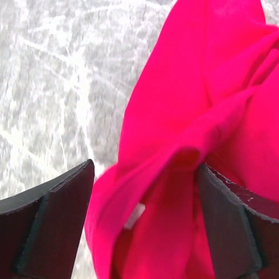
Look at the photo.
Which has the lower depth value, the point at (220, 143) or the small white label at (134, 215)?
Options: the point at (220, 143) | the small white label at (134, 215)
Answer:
the point at (220, 143)
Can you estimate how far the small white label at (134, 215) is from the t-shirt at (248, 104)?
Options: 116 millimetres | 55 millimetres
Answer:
116 millimetres
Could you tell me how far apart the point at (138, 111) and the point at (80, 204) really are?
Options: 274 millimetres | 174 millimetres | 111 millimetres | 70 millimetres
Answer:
111 millimetres
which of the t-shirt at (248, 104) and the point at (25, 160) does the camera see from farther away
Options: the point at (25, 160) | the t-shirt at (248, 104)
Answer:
the point at (25, 160)
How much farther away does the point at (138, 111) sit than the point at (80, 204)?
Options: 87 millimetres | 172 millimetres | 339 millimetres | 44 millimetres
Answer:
87 millimetres
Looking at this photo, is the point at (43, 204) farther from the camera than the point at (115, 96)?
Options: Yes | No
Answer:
No
